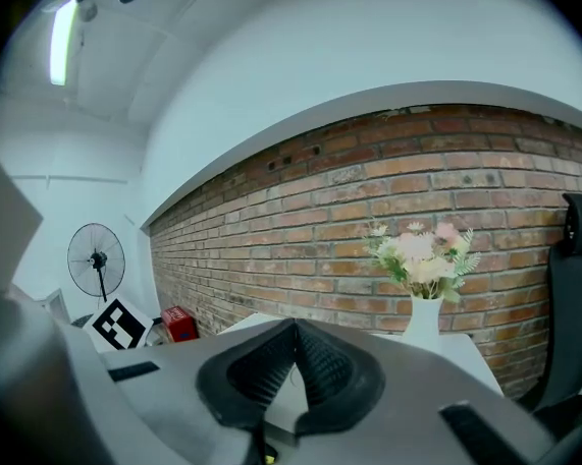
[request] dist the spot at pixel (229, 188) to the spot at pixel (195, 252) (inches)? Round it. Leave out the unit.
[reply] 20
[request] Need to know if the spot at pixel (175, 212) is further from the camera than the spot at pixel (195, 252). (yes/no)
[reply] Yes
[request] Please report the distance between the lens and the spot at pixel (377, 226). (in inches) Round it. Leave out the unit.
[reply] 16
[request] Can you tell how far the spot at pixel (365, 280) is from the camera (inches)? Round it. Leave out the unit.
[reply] 16
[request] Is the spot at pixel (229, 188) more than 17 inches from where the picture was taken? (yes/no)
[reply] Yes
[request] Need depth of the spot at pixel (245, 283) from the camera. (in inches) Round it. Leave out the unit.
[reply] 26
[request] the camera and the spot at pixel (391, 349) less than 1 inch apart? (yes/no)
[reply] No
